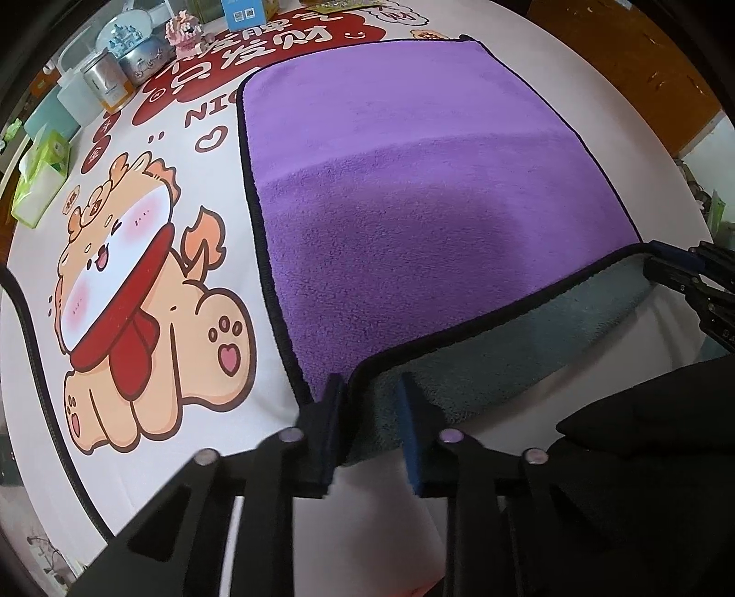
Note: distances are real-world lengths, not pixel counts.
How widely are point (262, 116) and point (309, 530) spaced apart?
27.6cm

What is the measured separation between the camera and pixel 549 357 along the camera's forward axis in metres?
0.126

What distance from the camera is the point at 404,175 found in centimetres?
15.4

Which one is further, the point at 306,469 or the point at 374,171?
the point at 374,171

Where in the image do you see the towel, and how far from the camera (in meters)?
[427, 193], 0.152 meters

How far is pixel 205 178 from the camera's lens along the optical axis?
0.527 ft

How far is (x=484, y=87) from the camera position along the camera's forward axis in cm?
18.2

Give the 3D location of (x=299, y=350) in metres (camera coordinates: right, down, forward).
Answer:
(-0.032, 0.019, 0.133)

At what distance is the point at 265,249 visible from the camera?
0.145 metres

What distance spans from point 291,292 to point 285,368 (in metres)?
0.038

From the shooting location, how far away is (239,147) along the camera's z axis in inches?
6.47

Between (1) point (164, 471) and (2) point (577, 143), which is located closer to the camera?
(1) point (164, 471)

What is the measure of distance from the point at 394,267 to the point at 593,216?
0.167 m

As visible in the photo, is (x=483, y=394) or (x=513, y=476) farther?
(x=483, y=394)

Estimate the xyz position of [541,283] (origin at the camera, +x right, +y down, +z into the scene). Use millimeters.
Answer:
(101, -16, 140)

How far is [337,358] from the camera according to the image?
0.131 metres

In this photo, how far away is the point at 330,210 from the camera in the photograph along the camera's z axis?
14.9 cm

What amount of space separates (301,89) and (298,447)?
0.247m

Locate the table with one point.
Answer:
(574, 83)
